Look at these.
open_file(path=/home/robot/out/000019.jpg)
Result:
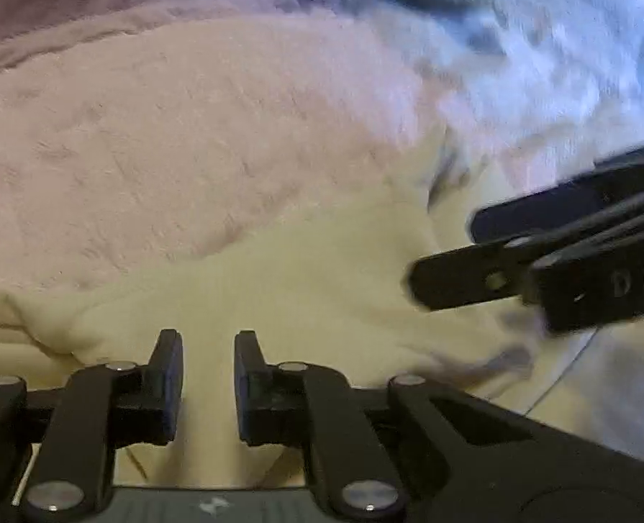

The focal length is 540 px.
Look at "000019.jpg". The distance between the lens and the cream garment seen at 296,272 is 9.8 in.
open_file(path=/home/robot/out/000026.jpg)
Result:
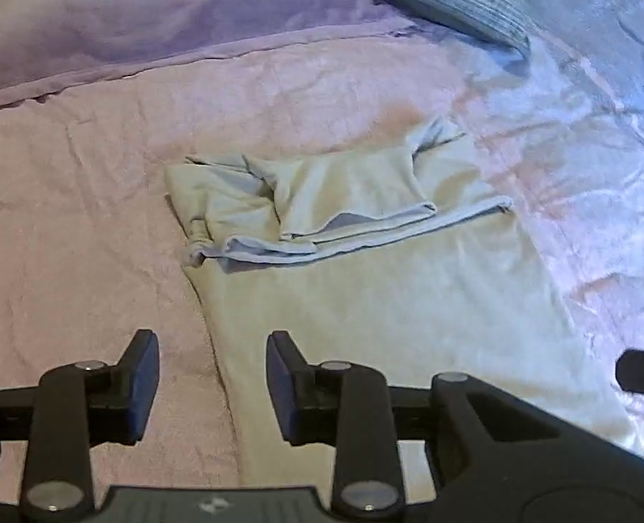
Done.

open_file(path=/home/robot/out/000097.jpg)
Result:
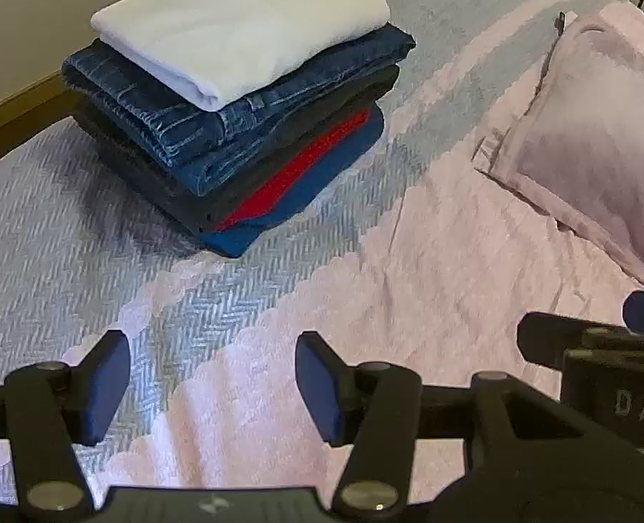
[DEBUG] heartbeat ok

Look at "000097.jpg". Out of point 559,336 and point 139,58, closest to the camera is point 559,336.
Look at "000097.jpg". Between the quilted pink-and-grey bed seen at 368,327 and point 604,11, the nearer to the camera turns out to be the quilted pink-and-grey bed seen at 368,327.
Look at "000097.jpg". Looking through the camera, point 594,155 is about 24.9 in away.
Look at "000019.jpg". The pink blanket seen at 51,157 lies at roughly 11.2 in from the camera.
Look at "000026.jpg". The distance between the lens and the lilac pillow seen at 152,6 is 28.1 in.
